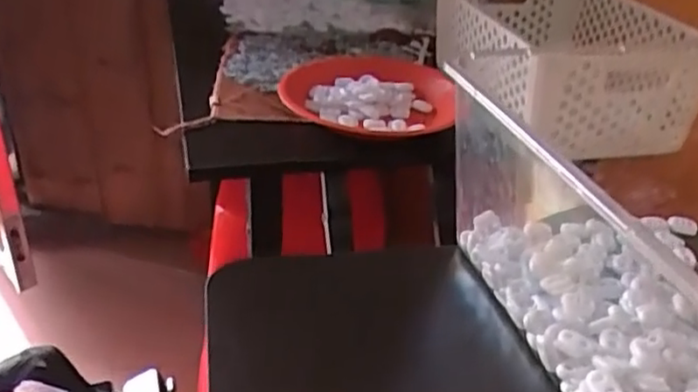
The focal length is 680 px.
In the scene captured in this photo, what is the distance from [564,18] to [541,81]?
0.341 m

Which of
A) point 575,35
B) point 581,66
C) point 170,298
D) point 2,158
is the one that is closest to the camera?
point 581,66

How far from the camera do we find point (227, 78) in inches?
30.83

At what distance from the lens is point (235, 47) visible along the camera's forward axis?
905mm

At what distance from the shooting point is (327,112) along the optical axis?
704 millimetres

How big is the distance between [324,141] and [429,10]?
0.467m

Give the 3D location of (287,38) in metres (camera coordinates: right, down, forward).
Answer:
(-0.085, -0.217, 0.929)

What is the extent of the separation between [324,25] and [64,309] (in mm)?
1128

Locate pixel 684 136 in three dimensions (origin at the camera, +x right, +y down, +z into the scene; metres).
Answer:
(0.342, -0.060, 0.689)

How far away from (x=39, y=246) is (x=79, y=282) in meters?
0.156

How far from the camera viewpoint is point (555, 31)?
0.915 m

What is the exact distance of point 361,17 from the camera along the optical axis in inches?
41.27

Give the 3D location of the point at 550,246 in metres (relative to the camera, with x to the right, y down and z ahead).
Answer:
(0.153, 0.038, 0.511)

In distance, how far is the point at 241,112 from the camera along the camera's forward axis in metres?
0.707

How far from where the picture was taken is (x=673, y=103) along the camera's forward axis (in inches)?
25.60

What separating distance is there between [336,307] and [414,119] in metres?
0.279

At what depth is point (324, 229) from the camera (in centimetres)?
82.2

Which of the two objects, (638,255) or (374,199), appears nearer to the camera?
(638,255)

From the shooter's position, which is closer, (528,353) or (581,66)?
(528,353)

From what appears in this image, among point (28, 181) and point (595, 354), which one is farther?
point (28, 181)

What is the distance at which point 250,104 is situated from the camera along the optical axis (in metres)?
0.711

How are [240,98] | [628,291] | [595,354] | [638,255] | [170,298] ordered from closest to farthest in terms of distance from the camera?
[595,354] → [628,291] → [638,255] → [240,98] → [170,298]
